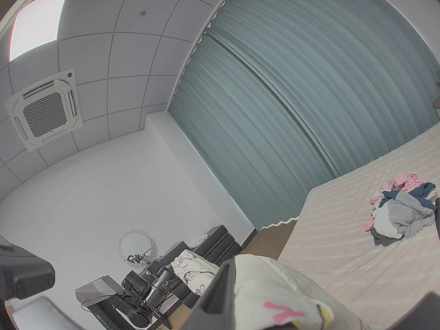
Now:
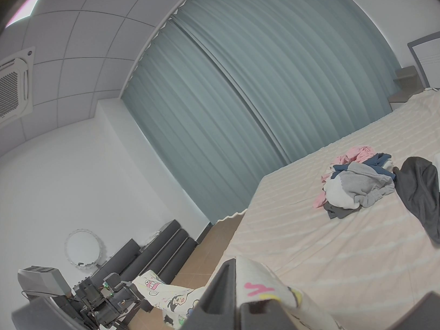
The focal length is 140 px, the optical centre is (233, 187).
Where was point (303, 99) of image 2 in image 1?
[350, 108]
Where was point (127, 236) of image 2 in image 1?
[178, 238]
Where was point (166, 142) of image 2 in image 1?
[214, 152]
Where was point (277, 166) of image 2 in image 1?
[325, 177]
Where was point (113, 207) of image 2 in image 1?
[165, 211]
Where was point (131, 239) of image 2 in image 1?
[182, 242]
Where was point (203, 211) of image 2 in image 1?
[249, 217]
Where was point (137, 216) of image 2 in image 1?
[186, 220]
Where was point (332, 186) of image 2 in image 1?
[380, 215]
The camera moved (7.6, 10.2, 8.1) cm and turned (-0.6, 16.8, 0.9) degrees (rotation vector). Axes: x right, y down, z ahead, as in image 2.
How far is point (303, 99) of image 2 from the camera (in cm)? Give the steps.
Same point in image 1: (350, 108)
Lens distortion: too large to triangulate
Depth ≈ 114.4 cm
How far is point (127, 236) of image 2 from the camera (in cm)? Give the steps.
Same point in image 1: (178, 238)
Lens distortion: too large to triangulate
Depth ≈ 159.2 cm
